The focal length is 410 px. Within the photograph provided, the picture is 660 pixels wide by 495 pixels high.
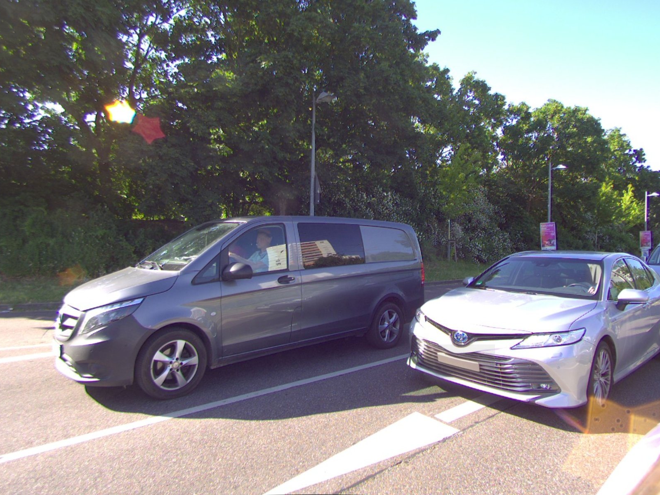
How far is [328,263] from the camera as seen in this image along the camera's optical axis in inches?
206

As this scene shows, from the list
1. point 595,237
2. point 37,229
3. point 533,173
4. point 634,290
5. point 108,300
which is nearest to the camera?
point 108,300

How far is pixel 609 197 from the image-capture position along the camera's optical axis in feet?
120

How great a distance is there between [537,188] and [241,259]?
3115cm

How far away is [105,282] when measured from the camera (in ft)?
14.0

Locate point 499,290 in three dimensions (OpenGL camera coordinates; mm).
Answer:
(1933, -472, -4725)

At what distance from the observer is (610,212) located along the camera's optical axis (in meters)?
35.9

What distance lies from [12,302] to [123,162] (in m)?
4.58

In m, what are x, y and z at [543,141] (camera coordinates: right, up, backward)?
(13.90, 6.63, -26.99)

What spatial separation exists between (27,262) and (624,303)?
1329 centimetres

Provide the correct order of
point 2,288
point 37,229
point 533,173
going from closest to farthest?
1. point 2,288
2. point 37,229
3. point 533,173

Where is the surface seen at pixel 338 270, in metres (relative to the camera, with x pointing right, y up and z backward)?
(0.10, -0.29, -5.37)

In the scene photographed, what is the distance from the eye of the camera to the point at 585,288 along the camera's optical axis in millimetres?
4562

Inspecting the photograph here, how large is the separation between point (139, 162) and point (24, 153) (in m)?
5.72

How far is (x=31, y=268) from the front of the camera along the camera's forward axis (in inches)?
438

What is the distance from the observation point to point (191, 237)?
569 centimetres

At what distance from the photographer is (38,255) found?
11.5m

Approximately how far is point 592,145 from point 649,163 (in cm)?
2663

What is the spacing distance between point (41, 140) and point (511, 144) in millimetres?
26970

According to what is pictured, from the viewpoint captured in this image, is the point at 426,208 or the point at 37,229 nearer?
the point at 37,229

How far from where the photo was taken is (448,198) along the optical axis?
75.9 feet

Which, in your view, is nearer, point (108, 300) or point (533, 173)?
point (108, 300)

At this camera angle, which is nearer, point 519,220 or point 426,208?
point 426,208
